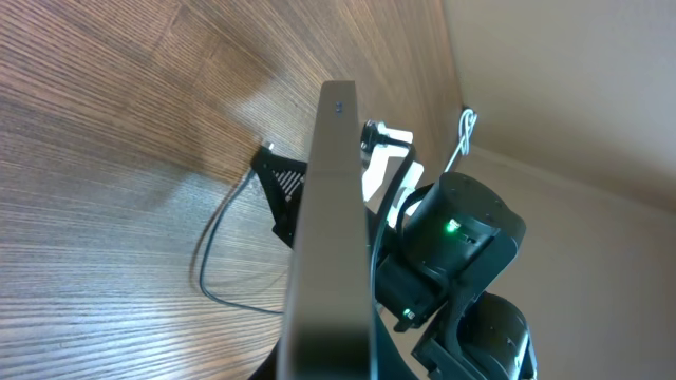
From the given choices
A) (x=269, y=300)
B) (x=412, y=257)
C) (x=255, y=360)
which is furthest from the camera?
(x=269, y=300)

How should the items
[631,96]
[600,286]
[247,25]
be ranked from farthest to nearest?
[600,286], [631,96], [247,25]

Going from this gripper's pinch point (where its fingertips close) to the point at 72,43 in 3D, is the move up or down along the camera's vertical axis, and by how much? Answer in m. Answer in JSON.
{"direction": "up", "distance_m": 0.116}

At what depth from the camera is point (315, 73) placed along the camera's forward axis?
14.29 inches

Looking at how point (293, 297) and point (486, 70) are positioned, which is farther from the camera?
point (486, 70)

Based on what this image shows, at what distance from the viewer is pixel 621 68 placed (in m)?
0.494

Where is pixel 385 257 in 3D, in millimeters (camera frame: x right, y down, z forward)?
(37, 53, 272)

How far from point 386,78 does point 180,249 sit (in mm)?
350

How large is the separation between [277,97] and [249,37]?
65 mm

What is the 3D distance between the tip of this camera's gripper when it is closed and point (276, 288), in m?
0.406

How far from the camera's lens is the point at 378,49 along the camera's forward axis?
17.41 inches

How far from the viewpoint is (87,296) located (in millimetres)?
256

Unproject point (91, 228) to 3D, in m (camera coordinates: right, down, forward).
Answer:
(-0.174, 0.027, 0.239)

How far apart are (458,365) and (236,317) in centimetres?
29.0

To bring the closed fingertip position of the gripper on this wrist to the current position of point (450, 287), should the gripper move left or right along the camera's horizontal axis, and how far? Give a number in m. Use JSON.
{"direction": "right", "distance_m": 0.081}

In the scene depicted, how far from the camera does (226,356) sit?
0.447 meters

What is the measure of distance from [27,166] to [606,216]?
110.6 centimetres

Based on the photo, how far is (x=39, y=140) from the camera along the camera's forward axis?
0.195 metres

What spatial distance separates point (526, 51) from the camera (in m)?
0.557

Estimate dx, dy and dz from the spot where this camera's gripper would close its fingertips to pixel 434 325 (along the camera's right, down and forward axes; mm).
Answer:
(71, 65, 153)

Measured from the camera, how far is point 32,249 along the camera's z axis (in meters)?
0.214

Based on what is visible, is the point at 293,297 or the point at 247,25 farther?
the point at 247,25

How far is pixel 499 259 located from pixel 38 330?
31.9 centimetres

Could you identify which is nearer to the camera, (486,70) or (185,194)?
(185,194)

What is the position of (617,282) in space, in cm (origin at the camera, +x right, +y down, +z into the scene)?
(68.1, 22.4, 82.8)

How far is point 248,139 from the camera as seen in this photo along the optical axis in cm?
32.6

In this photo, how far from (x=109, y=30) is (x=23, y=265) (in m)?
0.157
